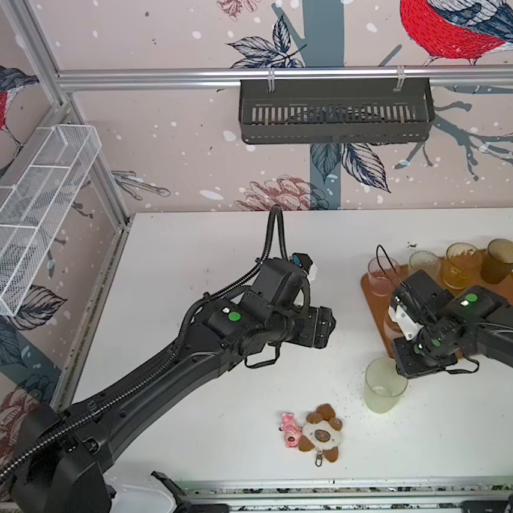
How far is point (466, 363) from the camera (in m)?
0.940
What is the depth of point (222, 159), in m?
1.129
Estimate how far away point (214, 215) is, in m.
1.254
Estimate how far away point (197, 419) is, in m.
0.865
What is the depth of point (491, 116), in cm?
104.2
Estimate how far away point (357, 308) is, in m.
1.026
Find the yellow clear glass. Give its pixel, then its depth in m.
(459, 256), 1.059 m
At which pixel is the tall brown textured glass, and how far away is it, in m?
(503, 255), 1.060 m
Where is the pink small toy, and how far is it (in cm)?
(292, 432), 81.3 cm
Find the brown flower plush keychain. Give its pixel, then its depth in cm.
(321, 434), 81.7 cm
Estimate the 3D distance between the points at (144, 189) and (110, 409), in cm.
86.7
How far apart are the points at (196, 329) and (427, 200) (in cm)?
89.5
